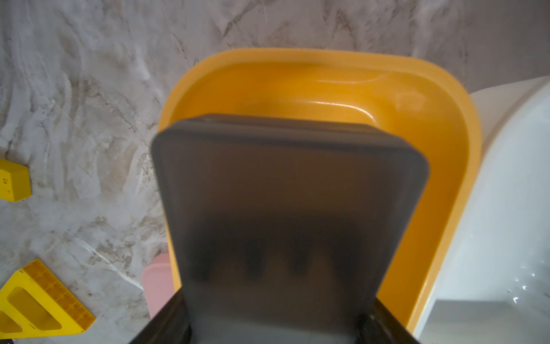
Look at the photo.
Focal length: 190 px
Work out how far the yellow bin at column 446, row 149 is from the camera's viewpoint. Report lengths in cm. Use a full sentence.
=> The camera sees the yellow bin at column 446, row 149 at a depth of 10.0 cm.
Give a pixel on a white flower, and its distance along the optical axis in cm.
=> This image doesn't seem to have a white flower in it.
